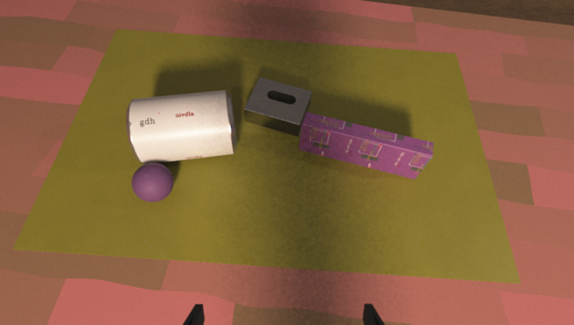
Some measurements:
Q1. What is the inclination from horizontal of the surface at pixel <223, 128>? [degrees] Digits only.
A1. 47

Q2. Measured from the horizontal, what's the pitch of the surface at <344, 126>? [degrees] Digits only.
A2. 0

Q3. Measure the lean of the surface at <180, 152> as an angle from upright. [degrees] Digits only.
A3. 7

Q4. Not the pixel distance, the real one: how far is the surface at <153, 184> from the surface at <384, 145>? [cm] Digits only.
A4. 25

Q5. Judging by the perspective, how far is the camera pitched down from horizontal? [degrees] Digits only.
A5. 59

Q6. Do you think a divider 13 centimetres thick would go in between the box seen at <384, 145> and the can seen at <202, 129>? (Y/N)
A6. N

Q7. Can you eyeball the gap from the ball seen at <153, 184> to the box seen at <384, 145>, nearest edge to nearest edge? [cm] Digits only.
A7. 15

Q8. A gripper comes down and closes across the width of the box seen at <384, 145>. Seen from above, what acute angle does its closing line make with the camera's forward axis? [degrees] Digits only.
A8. 15

